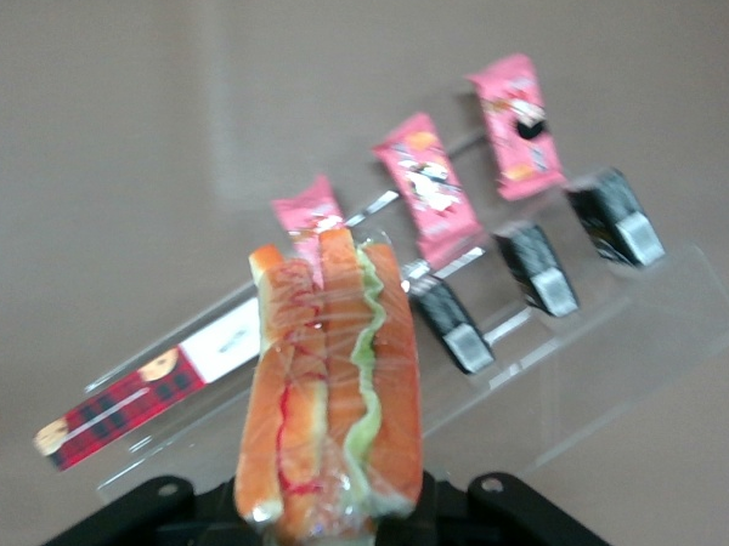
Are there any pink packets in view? Yes, there are.
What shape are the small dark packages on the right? They are small rectangular blocks.
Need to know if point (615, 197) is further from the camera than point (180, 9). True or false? False
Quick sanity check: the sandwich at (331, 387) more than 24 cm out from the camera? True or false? False
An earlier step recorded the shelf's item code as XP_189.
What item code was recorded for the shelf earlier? XP_189
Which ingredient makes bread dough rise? Yeast
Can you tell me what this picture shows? A black gripper is near a wrapped sandwich, with pink packets, small dark packages and a red checked packet on a clear plastic stand behind it.
